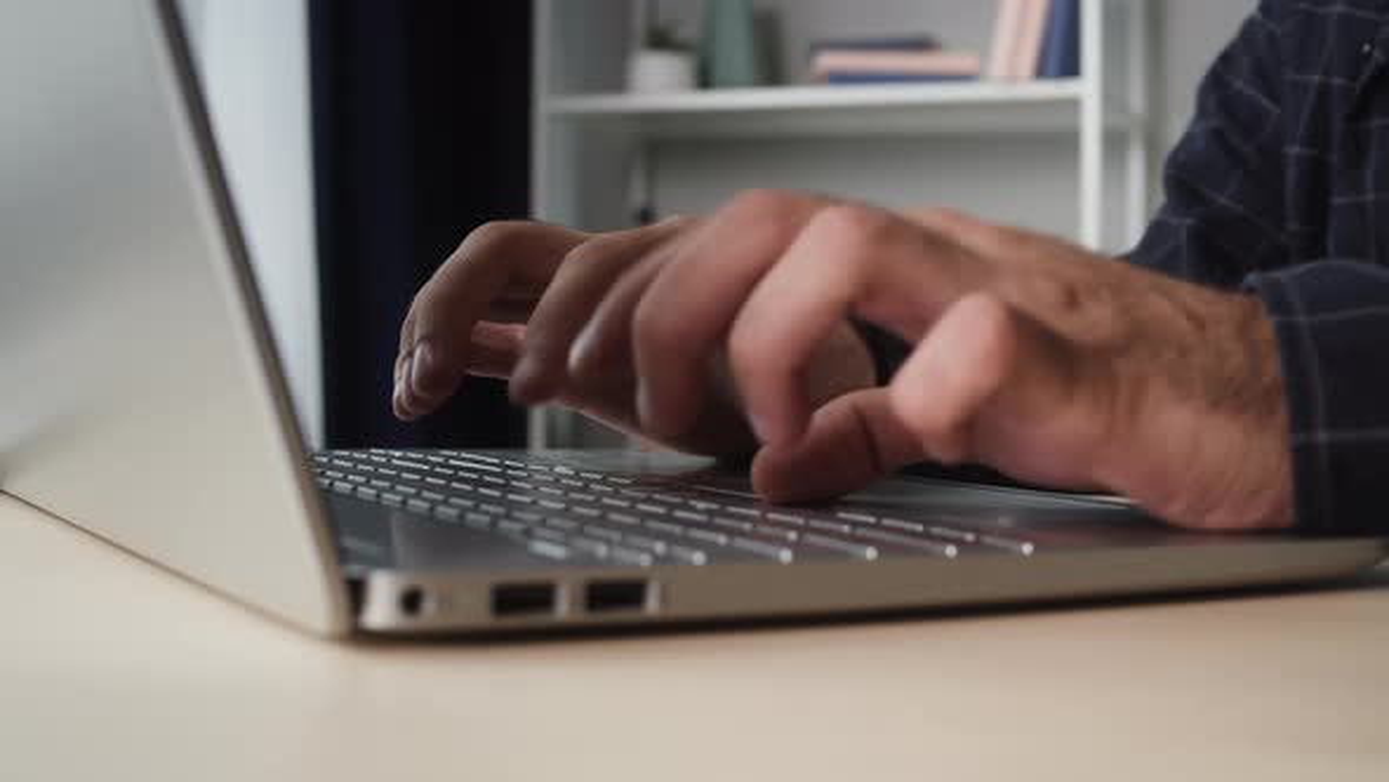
Question: Say the depth of the book on shelf @ [893, 67]. Use m. Return JSON.
Answer: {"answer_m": 2.44}

Question: Work out how long the book on shelf @ [893, 67] is. Use m. Return JSON.
Answer: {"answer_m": 0.17}

Question: how long is the thing, the shelf @ [836, 109]
Use m. Return JSON.
Answer: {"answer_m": 0.60}

